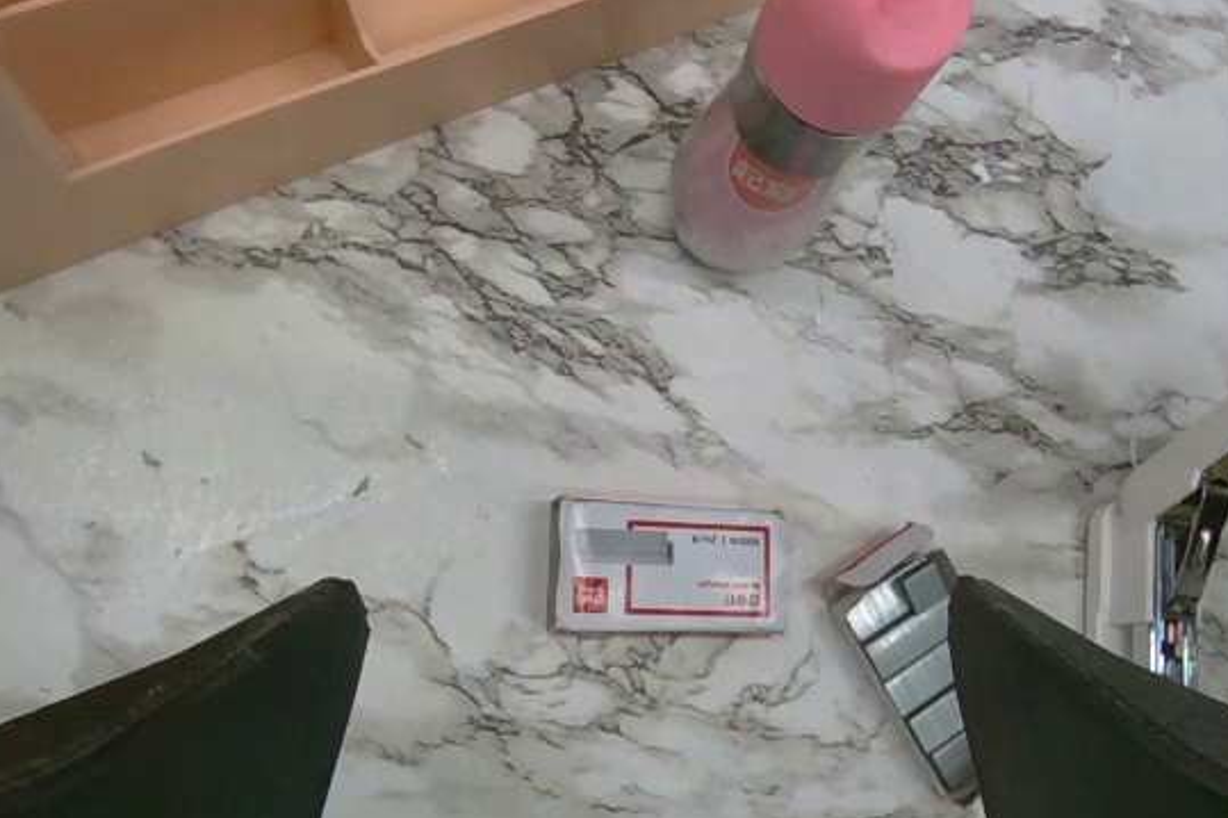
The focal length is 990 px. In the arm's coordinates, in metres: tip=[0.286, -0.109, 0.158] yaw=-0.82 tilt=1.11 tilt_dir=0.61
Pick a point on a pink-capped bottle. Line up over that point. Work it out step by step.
Pink-capped bottle: at (871, 1)
Spot straight below the gripper: (532, 649)
Gap right in the image ≈ 0.047 m
Gap up in the image ≈ 0.123 m
Image right, in the arm's axes = (cos(yaw), sin(yaw)) = (cos(-0.82), sin(-0.82)) = (0.682, -0.731)
Image up, in the arm's axes = (-sin(yaw), cos(yaw)) = (0.731, 0.682)
Move = gap right × image right + gap up × image up = 0.047 × (0.682, -0.731) + 0.123 × (0.731, 0.682) = (0.122, 0.050) m
Target = tip + move = (0.286, -0.109) + (0.122, 0.050) = (0.408, -0.059) m
Distance to move = √(0.122² + 0.050²) = 0.132 m
Lined up before the move (within 0.02 m)? 0.132 ≥ 0.02, so no
